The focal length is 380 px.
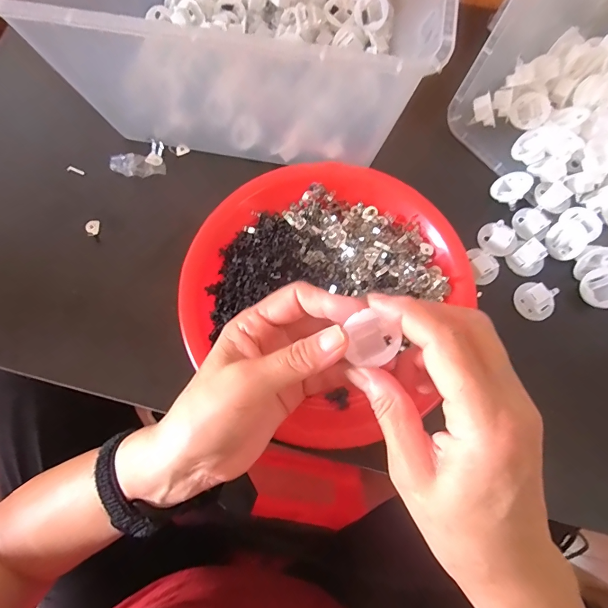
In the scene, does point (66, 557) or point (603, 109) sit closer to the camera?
point (66, 557)

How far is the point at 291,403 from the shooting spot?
0.238 m

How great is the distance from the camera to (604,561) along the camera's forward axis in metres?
1.014

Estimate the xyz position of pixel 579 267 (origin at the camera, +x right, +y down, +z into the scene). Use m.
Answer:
(0.236, -0.031, 0.322)

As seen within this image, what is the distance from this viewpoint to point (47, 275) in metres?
0.356

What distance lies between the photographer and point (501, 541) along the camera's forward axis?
15.8 centimetres

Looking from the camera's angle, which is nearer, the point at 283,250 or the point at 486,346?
the point at 486,346

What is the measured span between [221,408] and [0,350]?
300mm

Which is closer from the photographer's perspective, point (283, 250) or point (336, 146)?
point (283, 250)

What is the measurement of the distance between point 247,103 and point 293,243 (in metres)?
0.150

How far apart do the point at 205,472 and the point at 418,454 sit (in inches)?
4.52

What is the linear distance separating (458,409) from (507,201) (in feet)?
0.843

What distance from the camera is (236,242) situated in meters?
0.325

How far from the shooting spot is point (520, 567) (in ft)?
0.521

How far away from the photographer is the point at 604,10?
357mm

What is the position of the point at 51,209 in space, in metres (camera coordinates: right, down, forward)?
(-0.234, -0.087, 0.347)

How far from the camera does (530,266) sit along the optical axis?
328 millimetres

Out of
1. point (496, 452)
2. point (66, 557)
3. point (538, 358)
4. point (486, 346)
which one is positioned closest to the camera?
point (496, 452)

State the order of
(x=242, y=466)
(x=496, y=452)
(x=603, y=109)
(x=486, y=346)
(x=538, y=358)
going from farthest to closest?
(x=538, y=358), (x=603, y=109), (x=242, y=466), (x=486, y=346), (x=496, y=452)

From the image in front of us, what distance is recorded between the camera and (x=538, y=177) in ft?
1.132

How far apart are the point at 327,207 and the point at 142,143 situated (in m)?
0.191

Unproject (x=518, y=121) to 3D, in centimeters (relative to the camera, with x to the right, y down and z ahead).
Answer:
(20.2, -17.1, 35.3)
